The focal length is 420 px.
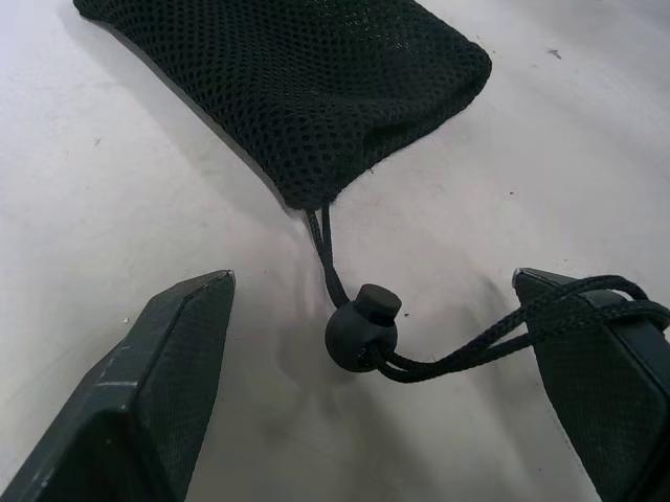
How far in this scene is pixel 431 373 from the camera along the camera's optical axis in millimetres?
77

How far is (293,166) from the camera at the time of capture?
113 millimetres

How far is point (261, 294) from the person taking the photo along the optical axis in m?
0.106

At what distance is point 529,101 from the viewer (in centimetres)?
16.8

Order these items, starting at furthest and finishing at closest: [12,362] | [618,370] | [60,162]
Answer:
[60,162], [12,362], [618,370]

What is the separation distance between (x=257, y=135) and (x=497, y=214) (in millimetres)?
79

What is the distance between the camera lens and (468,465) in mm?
92

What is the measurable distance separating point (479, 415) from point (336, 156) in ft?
0.248

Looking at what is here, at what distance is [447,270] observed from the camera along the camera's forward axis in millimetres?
118

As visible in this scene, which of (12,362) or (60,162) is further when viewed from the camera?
(60,162)

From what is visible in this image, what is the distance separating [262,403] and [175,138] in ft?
0.271

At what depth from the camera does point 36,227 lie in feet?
0.343

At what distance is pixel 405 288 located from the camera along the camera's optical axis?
11.2cm

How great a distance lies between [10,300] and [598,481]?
4.98 inches

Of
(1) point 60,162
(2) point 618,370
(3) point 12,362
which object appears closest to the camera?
(2) point 618,370

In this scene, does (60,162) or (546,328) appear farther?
(60,162)

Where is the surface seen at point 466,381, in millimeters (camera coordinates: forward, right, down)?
(103, 32, 32)

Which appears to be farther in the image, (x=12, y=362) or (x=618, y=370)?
(x=12, y=362)

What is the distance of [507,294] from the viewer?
0.117 metres

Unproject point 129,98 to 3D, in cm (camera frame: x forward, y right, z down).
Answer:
(13.0, -6.6, -4.9)

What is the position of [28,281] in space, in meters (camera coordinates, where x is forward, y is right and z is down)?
(0.097, -0.073, 0.007)

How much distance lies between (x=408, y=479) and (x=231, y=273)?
0.205 feet

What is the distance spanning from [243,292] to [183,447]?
0.043m
